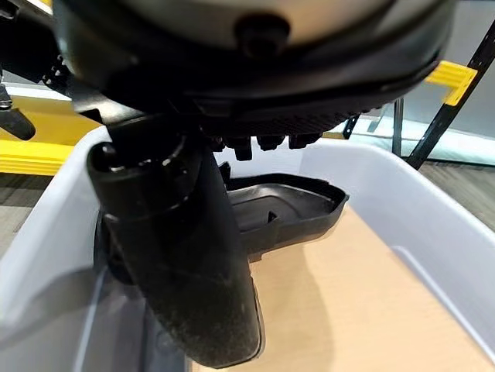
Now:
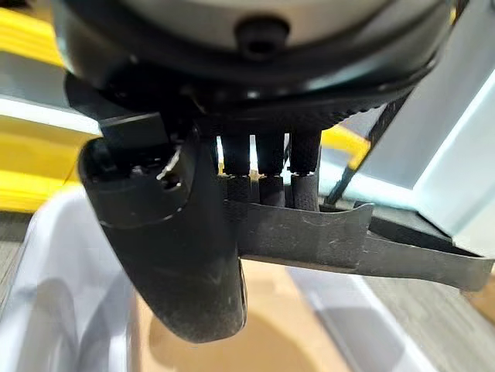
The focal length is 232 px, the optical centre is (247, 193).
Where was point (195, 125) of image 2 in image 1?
on the gripper
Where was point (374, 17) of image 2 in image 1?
on the gripper
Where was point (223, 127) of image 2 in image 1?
on the gripper
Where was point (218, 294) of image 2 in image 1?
on the gripper
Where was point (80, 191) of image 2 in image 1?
hidden
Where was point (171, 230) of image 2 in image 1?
on the gripper
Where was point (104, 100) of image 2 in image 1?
on the gripper
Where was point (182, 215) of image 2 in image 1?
on the gripper
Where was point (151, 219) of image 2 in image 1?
on the gripper
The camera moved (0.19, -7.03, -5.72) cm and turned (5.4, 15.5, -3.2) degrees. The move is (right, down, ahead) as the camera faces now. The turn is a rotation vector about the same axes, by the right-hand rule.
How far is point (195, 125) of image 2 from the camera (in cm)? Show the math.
Match in image 1: it moves with the camera, so can't triangulate
Depth ≈ 6.4 cm
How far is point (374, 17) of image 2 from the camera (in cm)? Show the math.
Match in image 1: it moves with the camera, so can't triangulate
Depth ≈ 4.3 cm
